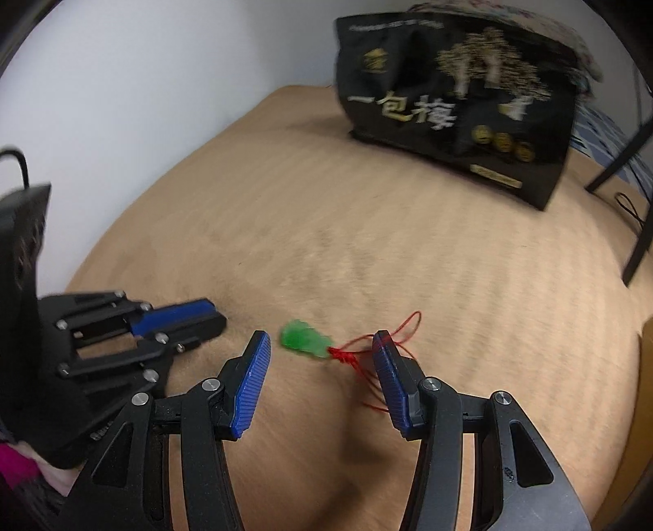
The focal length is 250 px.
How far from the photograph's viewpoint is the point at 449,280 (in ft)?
0.452

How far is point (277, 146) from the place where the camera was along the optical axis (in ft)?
0.923

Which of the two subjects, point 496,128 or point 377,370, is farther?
point 496,128

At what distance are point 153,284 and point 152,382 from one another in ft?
0.440

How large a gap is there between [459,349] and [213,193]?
0.876ft

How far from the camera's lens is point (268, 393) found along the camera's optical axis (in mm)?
123

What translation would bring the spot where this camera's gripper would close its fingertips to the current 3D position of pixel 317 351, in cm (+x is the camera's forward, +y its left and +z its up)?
(0.0, 0.3, -0.6)

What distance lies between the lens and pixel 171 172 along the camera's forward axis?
1.072 ft

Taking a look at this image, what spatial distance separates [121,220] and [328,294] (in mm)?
347

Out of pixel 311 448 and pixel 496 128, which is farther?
pixel 496 128

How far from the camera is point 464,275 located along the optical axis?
5.39 inches

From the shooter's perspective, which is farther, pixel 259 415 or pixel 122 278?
pixel 122 278

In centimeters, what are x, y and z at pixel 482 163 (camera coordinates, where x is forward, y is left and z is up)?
(16.8, -13.8, 9.2)

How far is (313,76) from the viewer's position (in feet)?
1.529

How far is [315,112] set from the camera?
0.331 m

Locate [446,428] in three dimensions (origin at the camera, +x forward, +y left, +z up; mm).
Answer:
(54, -35, -43)

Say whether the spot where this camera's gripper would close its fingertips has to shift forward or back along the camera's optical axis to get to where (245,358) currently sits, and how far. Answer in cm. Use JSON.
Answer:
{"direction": "back", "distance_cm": 3.6}

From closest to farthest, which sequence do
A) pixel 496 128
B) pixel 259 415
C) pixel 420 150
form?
pixel 259 415 → pixel 496 128 → pixel 420 150

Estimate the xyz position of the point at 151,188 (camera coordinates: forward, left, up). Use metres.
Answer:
(0.316, 0.268, 0.131)

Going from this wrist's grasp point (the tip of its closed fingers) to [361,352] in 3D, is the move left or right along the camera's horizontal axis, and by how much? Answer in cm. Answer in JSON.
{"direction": "right", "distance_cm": 2.0}

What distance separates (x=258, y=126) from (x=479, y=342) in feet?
1.306

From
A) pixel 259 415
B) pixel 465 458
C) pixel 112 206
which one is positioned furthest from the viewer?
pixel 112 206

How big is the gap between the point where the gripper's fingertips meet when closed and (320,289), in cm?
3.6

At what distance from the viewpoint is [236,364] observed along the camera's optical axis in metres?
0.090

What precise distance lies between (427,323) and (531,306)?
0.073m

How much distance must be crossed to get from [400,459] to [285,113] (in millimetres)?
444

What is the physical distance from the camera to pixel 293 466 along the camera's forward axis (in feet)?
0.318
